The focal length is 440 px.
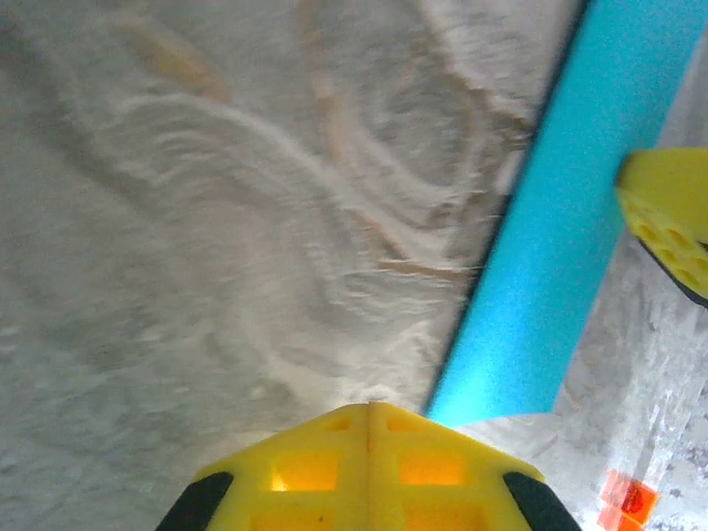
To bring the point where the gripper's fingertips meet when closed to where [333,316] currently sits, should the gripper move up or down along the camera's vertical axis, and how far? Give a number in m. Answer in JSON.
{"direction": "up", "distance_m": 0.024}

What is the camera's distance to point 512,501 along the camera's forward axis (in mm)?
56

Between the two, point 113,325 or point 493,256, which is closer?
point 113,325

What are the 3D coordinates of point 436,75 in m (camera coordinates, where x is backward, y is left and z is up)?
(-0.089, -0.016, 0.039)

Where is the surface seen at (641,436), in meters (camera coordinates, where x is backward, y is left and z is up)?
(-0.362, -0.238, -0.144)

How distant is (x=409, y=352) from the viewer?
0.11 metres

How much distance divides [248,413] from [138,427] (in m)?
0.02

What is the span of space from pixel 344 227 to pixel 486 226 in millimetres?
49

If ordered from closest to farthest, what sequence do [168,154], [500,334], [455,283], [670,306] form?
[168,154] → [455,283] → [500,334] → [670,306]

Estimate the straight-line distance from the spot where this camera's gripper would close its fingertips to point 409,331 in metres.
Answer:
0.03

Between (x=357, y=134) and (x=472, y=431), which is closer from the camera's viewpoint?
(x=357, y=134)

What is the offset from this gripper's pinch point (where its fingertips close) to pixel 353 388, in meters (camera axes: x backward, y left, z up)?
(-0.009, 0.003, 0.006)

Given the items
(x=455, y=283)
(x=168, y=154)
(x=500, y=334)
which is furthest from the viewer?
(x=500, y=334)

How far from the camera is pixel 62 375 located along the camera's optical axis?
0.197 feet

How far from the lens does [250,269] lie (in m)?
0.07

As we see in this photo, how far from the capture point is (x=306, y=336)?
0.286 ft

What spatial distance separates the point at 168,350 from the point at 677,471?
75.6cm

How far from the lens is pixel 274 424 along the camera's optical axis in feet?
0.29

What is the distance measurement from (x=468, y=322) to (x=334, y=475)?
0.07 m

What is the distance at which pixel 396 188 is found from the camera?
0.09m

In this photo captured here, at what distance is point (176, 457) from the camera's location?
0.249 feet

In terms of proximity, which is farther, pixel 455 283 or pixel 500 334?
pixel 500 334

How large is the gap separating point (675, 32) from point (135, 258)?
0.642 feet

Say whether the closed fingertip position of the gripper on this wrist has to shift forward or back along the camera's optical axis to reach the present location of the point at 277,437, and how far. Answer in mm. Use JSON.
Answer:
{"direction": "back", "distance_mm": 19}

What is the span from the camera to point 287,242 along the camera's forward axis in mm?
78

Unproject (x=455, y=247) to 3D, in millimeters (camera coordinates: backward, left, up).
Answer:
(-110, -24, 5)
